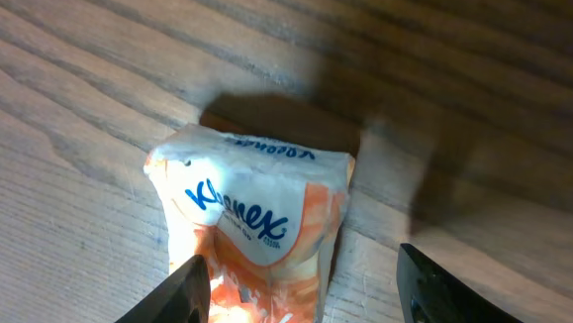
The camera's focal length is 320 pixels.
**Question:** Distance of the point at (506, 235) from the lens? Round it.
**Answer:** about 10 centimeters

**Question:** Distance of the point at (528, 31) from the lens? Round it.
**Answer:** about 8 centimeters

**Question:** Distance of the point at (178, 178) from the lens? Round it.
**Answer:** about 9 centimeters

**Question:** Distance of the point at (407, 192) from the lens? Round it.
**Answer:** about 10 centimeters

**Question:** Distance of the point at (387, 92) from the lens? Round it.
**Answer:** about 9 centimeters

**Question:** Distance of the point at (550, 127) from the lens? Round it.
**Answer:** about 8 centimeters

